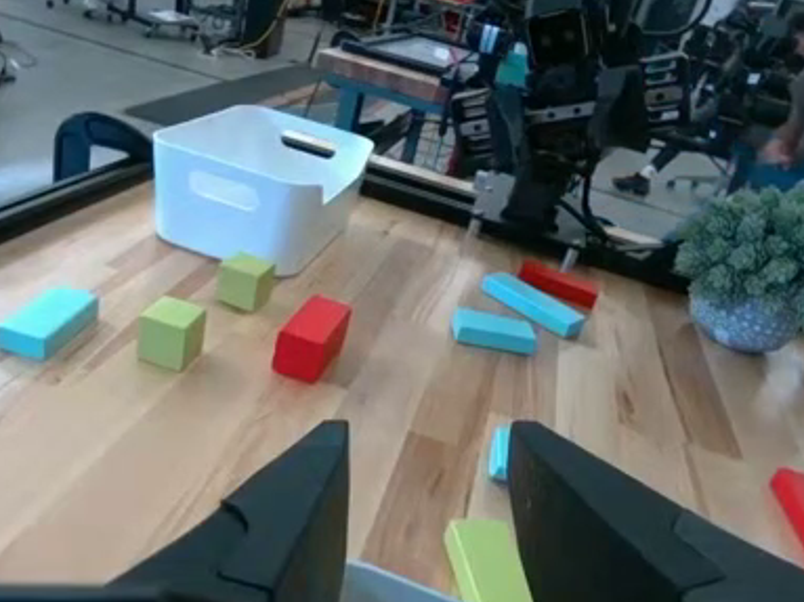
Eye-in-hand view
Which side edge of the image, right or left, would the small teal block seen at (34, 332) reach first if pushed sideways along the shortest route out?
Answer: Left.
If a laser pointer held at the small teal block seen at (34, 332) put its dot on the yellow-green cube seen at (171, 319), in which direction across the image was it shining, left or right?
Answer: Right.
